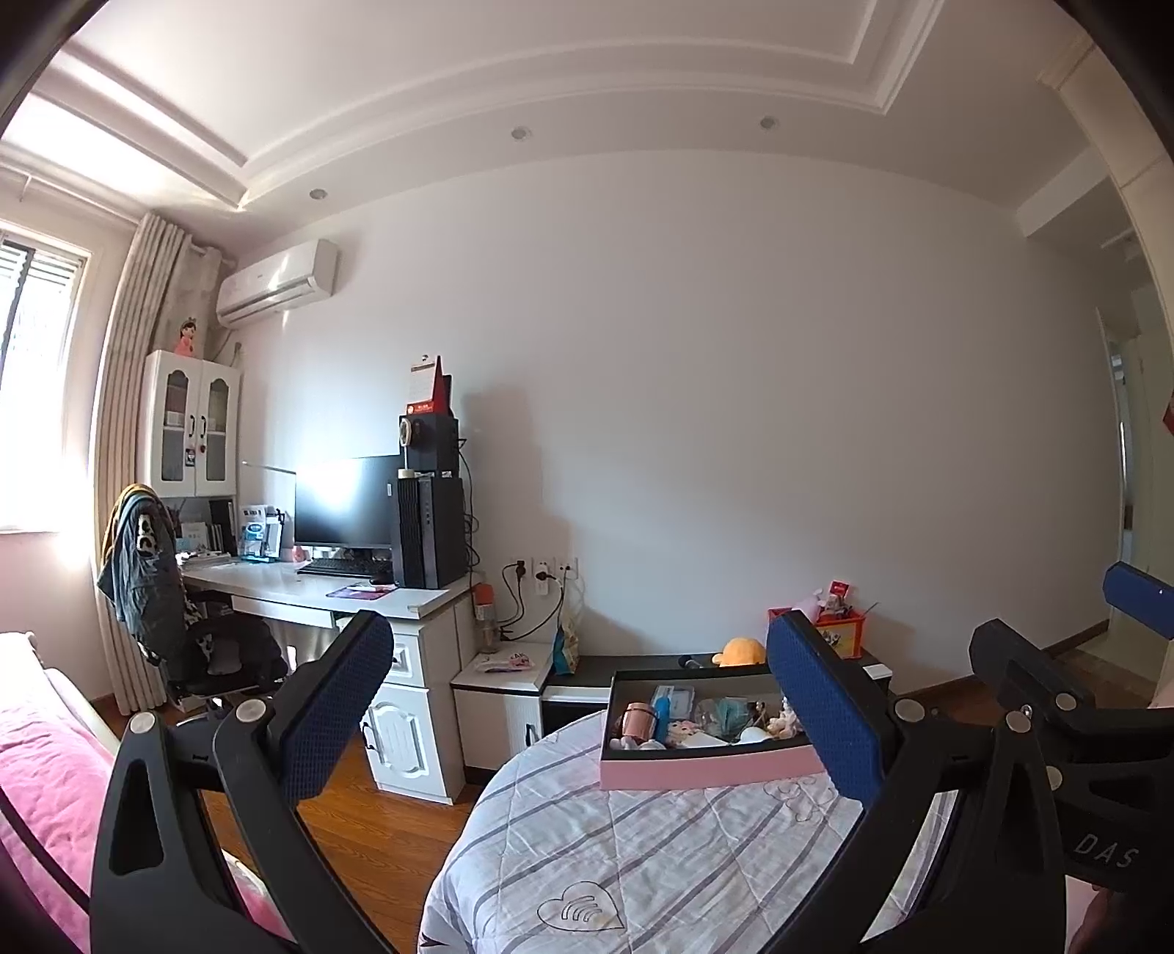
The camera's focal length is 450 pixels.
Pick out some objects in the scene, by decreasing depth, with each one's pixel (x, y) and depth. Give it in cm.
white air conditioner: [299, 275], 172.7 cm
computer monitor: [348, 503], 164.3 cm
black keyboard: [329, 566], 164.0 cm
red desk calendar: [427, 392], 150.1 cm
black computer tower: [441, 511], 145.9 cm
black computer tower: [408, 562], 140.0 cm
orange plush toy: [738, 651], 132.4 cm
pink cup: [638, 722], 50.1 cm
pink storage box: [772, 759], 40.7 cm

